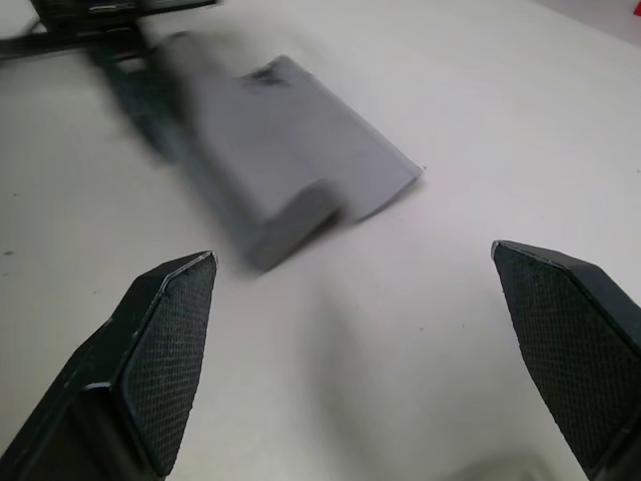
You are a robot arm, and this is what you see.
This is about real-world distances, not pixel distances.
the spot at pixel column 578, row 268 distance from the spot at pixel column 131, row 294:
3.3 in
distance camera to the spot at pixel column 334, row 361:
6.9 in
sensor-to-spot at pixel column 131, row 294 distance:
2.8 in
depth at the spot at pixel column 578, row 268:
2.9 in
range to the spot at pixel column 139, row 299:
2.7 in
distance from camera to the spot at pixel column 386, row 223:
8.7 in
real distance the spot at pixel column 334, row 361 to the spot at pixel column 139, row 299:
4.8 in
